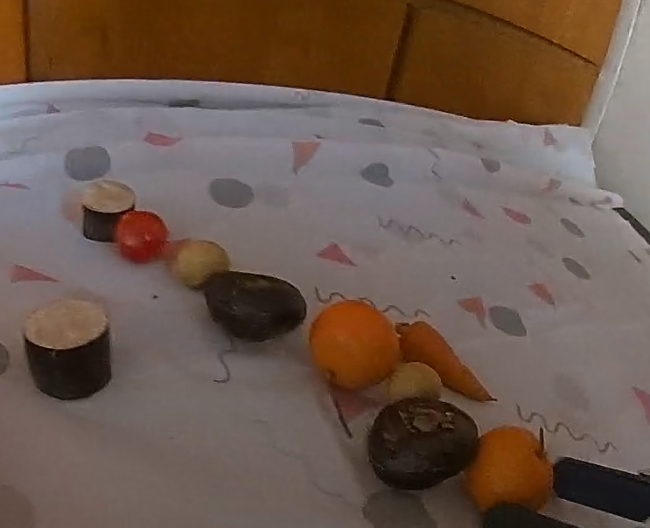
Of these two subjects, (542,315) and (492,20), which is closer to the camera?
(542,315)

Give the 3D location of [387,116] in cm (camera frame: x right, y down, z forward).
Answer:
(7.7, -16.7, 59.3)

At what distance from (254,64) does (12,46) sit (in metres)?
0.24

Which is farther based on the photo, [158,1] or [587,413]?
[158,1]

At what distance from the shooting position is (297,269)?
318 millimetres

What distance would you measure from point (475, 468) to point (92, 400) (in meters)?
0.16

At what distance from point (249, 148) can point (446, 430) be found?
10.53 inches

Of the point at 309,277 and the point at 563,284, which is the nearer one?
the point at 309,277

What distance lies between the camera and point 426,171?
0.48m

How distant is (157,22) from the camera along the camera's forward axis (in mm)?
461

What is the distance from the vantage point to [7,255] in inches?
9.87

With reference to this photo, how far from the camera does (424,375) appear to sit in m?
0.23

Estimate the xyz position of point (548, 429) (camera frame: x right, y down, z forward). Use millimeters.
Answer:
(123, 79, 262)

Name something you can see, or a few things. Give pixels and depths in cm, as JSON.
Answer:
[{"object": "dark avocado", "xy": [255, 305], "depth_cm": 23.7}, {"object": "pale round fruit", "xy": [200, 264], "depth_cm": 26.8}, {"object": "small wooden block", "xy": [106, 209], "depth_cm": 28.0}, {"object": "carrot", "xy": [443, 357], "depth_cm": 26.5}, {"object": "tomato", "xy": [141, 235], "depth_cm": 27.3}, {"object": "big orange", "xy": [353, 343], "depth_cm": 22.7}]

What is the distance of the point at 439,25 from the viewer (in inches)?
23.46

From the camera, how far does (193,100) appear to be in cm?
50.0

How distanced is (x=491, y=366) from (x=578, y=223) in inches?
13.74

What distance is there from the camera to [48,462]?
0.16m
